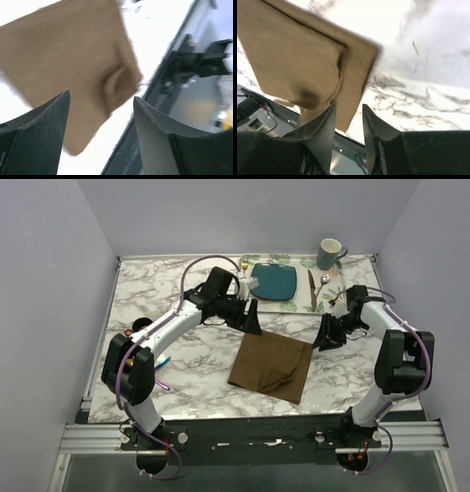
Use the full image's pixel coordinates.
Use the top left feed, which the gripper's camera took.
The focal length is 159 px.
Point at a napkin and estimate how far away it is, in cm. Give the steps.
Location: (59, 49)
Edge pixels: (42, 8), (94, 135)
Apparent size = √((94 − 42)² + (135 − 8)²) = 137 px
Actual size ≈ 25.7 cm
Distance from the camera = focal length × actual size / apparent size = 159 × 25.7 / 137 = 29.8 cm
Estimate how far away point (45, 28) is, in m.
0.259
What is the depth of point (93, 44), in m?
0.315
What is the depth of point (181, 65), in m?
0.477
